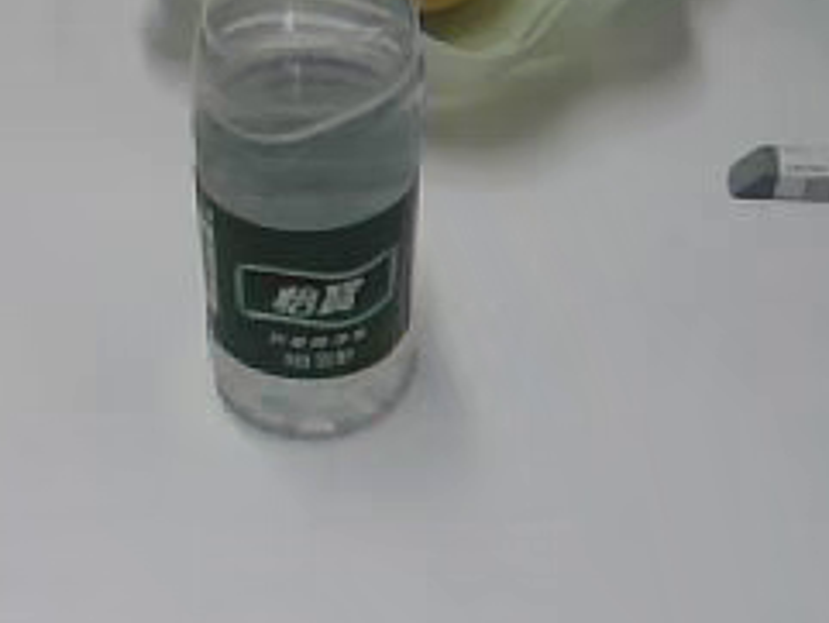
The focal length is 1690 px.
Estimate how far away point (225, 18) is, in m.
0.406
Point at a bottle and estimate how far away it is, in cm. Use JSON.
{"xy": [311, 29], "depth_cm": 39.9}
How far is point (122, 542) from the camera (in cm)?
46.0
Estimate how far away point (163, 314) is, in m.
0.520
